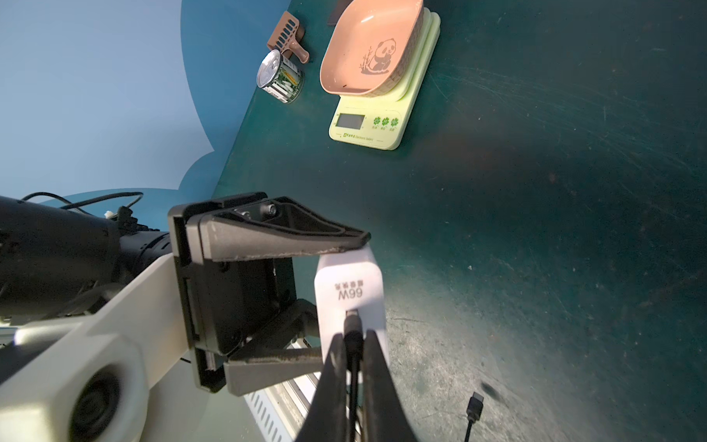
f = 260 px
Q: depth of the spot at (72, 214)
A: 0.161 meters
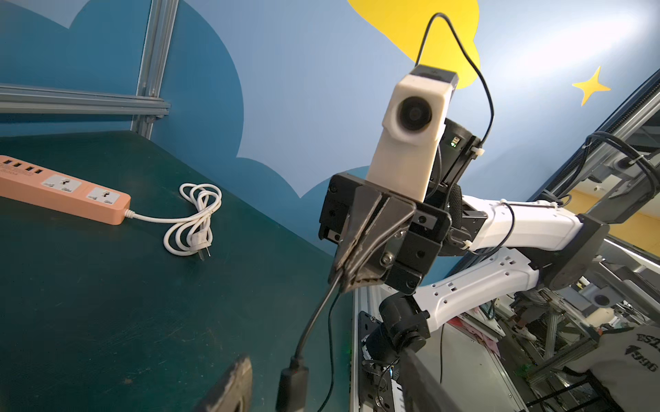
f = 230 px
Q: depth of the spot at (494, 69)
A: 0.488 meters
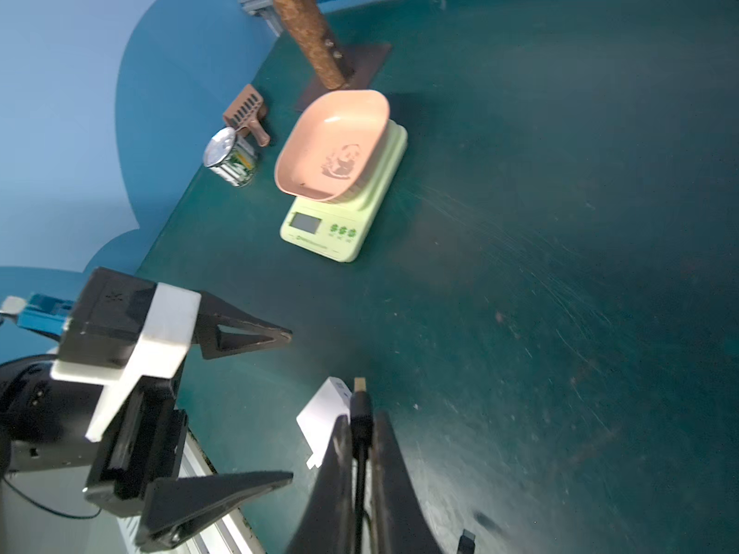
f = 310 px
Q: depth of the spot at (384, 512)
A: 0.065 meters
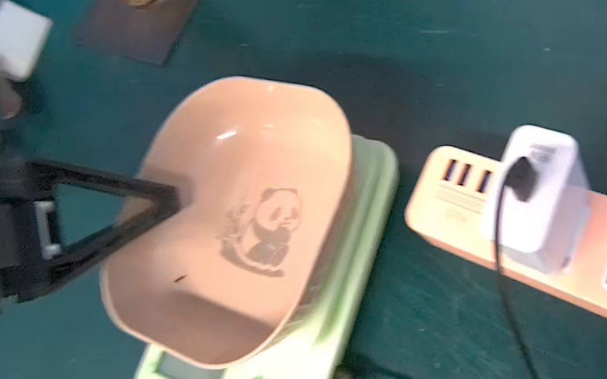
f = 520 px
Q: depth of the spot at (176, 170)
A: 0.373 meters
